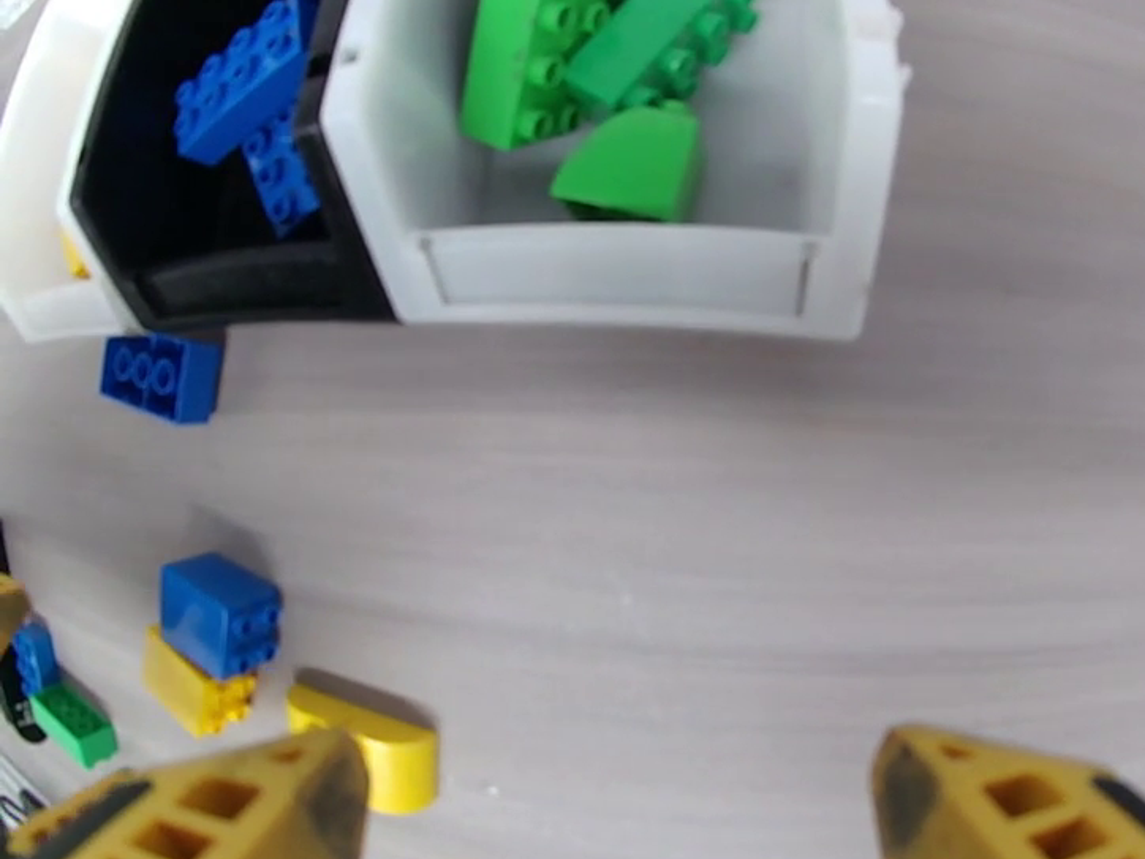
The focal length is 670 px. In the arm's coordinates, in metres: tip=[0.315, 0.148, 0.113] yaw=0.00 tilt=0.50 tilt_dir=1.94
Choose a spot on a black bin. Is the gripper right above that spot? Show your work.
Black bin: pixel (206, 285)
Where the gripper would land: (706, 606)
Error right in the picture ~ -0.150 m
Error up in the picture ~ 0.100 m
Picture right, in the arm's axes = (cos(yaw), sin(yaw)) = (cos(0.00), sin(0.00)) = (1.000, 0.000)
Picture up, in the arm's axes = (-sin(yaw), cos(yaw)) = (0.000, 1.000)
Move = error right * picture right + error up * picture up = -0.150 * (1.000, 0.000) + 0.100 * (0.000, 1.000) = (-0.150, 0.100) m
Goal = tip + move = (0.315, 0.148) + (-0.150, 0.100) = (0.165, 0.248) m
Distance to move = sqrt((-0.150)**2 + 0.100**2) = 0.180 m
Lined up (within 0.02 m)? 0.180 >= 0.02, so no
